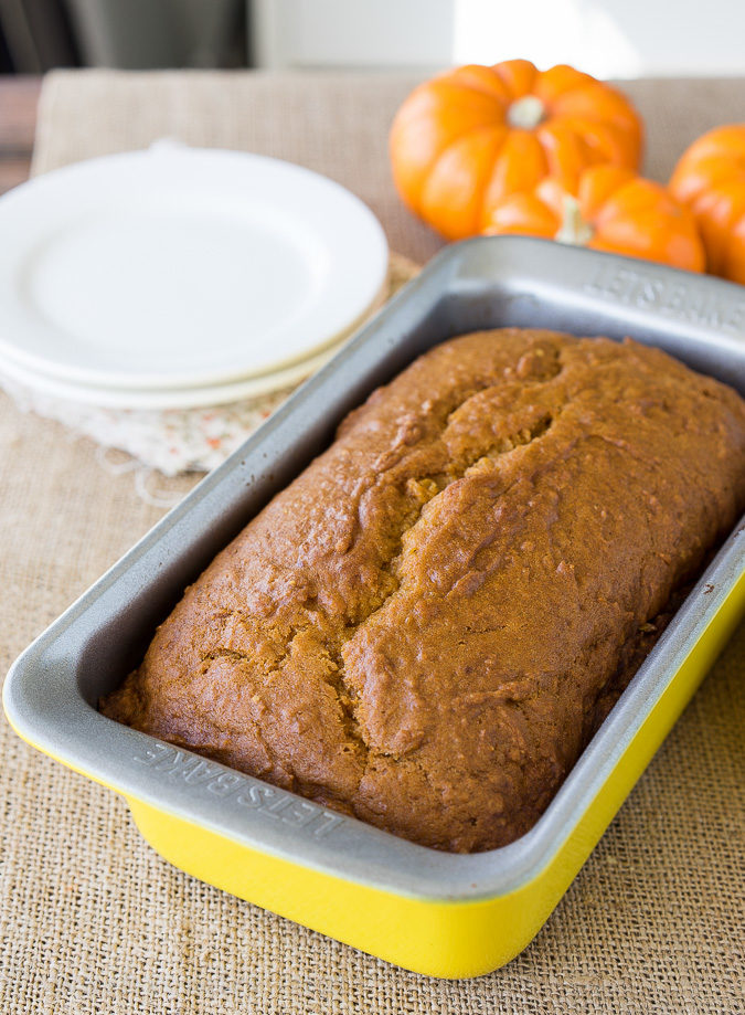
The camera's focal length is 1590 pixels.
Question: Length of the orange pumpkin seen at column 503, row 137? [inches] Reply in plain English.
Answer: The longest measurement of the orange pumpkin seen at column 503, row 137 is around 3.7 inches.

